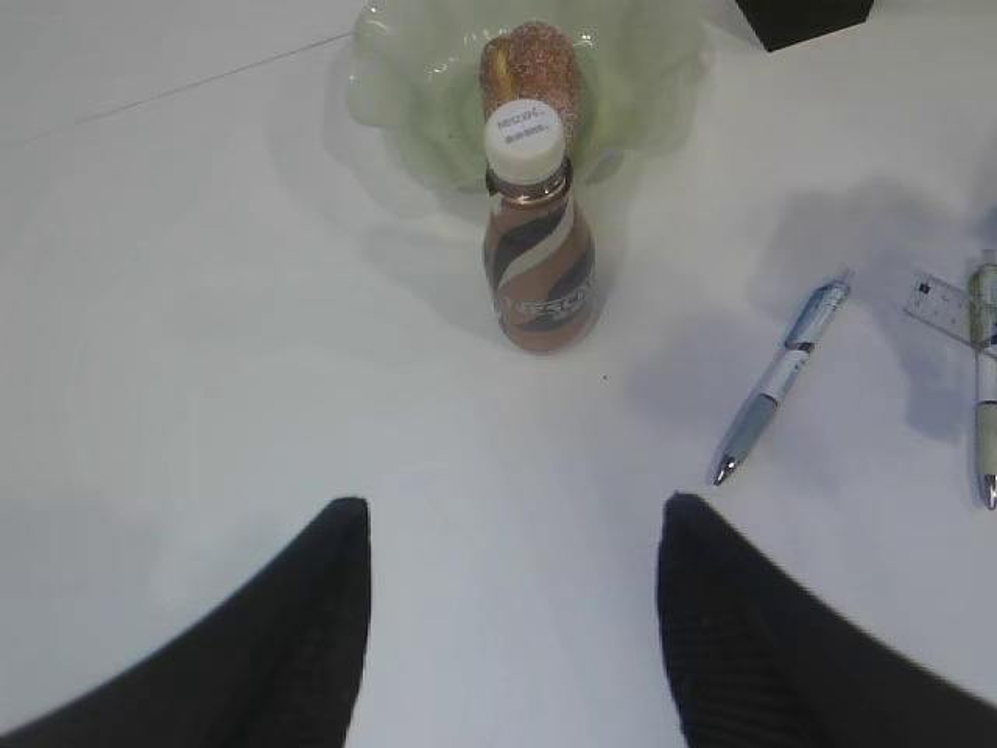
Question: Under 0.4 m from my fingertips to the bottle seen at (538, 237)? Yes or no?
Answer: yes

